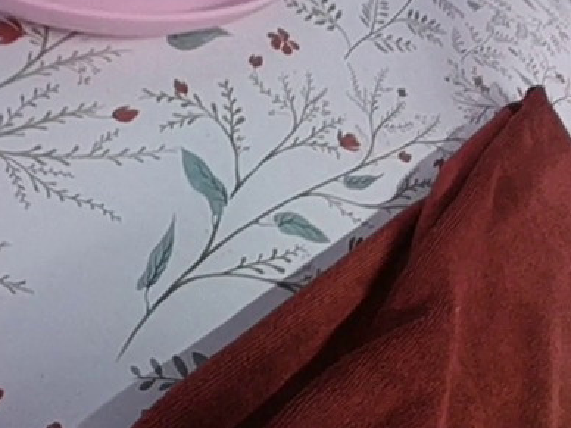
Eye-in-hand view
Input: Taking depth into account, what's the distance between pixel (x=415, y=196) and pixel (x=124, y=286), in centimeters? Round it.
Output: 14 cm
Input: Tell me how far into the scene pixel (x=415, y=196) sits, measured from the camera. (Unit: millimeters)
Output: 224 mm
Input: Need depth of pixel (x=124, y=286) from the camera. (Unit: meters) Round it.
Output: 0.15 m
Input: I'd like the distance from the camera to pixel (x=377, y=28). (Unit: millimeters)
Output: 276 mm
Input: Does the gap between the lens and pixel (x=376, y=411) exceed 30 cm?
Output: No
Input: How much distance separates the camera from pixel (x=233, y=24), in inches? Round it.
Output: 9 in
